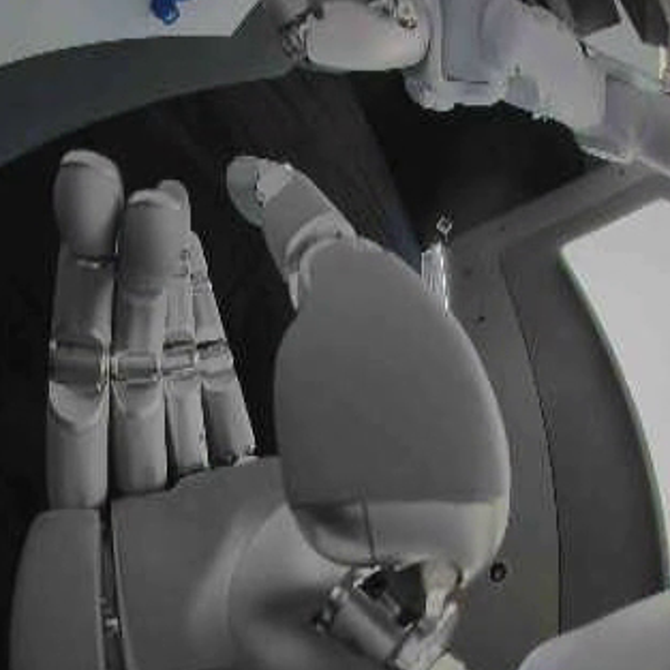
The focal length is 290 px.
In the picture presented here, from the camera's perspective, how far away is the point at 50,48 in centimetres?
8.6

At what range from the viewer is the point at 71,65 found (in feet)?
0.39

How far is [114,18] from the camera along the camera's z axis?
11.6 cm

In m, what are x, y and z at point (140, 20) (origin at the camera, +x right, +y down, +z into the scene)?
(-0.148, -0.211, 0.140)

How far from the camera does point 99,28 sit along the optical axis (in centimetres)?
11.1

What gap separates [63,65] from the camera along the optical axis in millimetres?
109

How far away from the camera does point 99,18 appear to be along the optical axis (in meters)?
0.10

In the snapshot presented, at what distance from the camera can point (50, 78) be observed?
4.18 inches

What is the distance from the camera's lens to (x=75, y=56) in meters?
0.11

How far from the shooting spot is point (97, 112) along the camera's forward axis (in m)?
0.20
